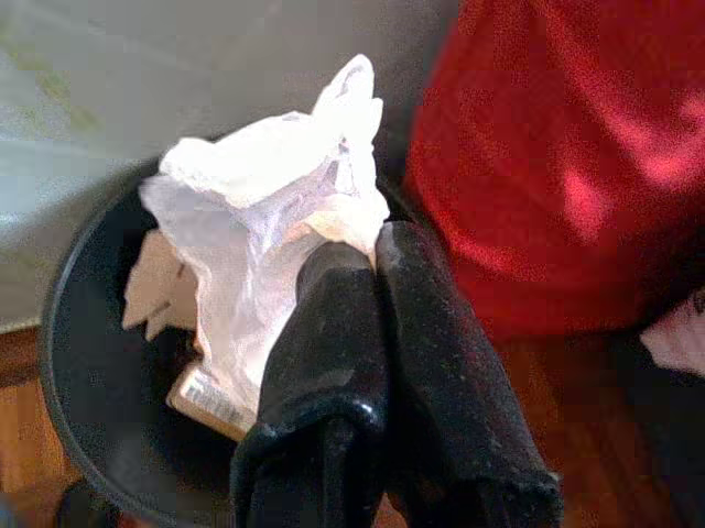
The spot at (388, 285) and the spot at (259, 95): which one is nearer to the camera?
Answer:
The spot at (388, 285).
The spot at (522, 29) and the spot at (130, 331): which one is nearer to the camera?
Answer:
The spot at (522, 29).
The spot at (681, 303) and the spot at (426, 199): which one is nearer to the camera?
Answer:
The spot at (426, 199).
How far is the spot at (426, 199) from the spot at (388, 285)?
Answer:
26.7 centimetres.
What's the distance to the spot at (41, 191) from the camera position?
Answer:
33.9 centimetres.
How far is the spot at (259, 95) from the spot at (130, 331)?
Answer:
25.1 centimetres.
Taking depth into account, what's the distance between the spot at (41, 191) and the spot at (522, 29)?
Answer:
34.8 centimetres.
